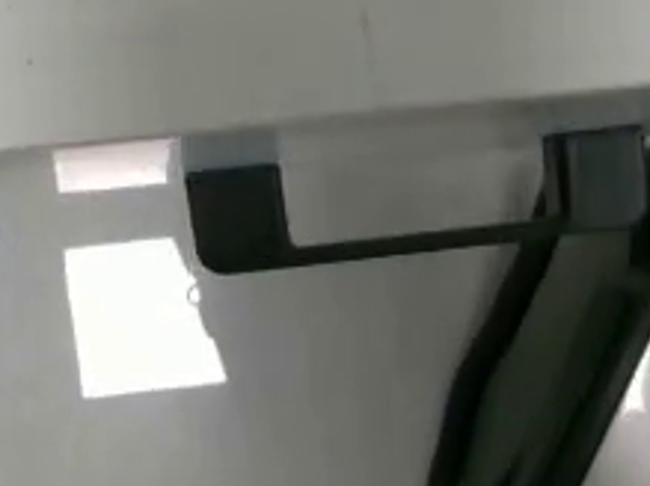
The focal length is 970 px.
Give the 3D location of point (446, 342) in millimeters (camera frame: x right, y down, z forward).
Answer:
(83, 69, 669)

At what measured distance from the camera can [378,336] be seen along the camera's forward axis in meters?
0.660

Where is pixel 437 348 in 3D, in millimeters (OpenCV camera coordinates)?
(77, 73, 668)

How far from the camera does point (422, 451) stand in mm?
686

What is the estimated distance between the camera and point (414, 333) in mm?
663

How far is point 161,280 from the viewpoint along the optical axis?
24.61 inches

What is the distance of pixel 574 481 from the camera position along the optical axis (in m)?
0.457

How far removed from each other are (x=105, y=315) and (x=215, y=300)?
7.2 cm

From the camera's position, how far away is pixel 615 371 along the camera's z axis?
0.453m

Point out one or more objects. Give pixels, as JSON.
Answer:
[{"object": "drawer handle", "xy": [384, 241]}]

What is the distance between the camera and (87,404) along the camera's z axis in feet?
2.085

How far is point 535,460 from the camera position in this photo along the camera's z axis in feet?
1.607
